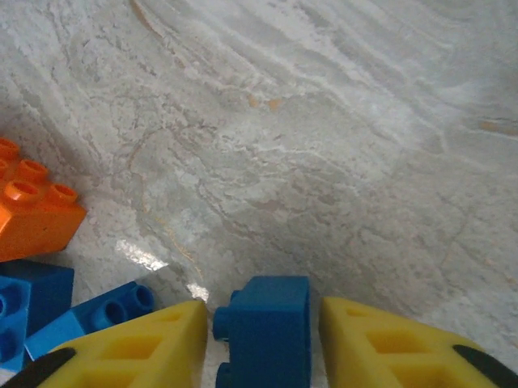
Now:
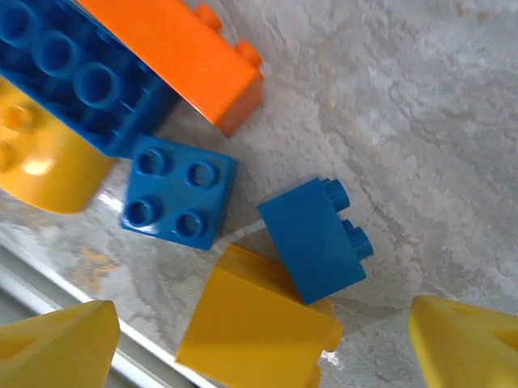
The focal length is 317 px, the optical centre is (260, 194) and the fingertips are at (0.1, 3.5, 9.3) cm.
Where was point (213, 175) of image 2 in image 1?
[6, 304]
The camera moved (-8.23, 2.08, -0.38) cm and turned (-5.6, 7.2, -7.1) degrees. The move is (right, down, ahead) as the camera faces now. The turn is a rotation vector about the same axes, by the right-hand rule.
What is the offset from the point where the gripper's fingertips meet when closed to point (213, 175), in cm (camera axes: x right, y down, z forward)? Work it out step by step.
Match in image 1: (6, 304)
Lens distortion: small
Without the rotation = (6, 304) rotated by (5.6, -7.2, 7.1) degrees = (-71, 244)
Shift in x = -71 - 213 = -284 px
Pixels from centre = -71 - 260 = -331 px
Depth = (focal length * move right - pixels from centre * move ahead) / shift = (317 * (-8.23) - (-331) * (-0.38)) / (-284) = (-2608.91 - 125.78) / (-284) = -2734.69 / (-284) = 9.6 cm
Right of the camera = (x - centre x) * depth / focal length = (213 - 260) * 9.6 / 317 = -1.4 cm
Down from the camera = (y - centre y) * depth / focal length = (175 - 194) * 9.6 / 317 = -0.6 cm
Offset = (right, down, depth) - fingertips = (-1.4, -0.6, 9.6) - (0.1, 3.5, 9.3) = (-1.5, -4.1, 0.3) cm
Would the fingertips close on that exact spot? no
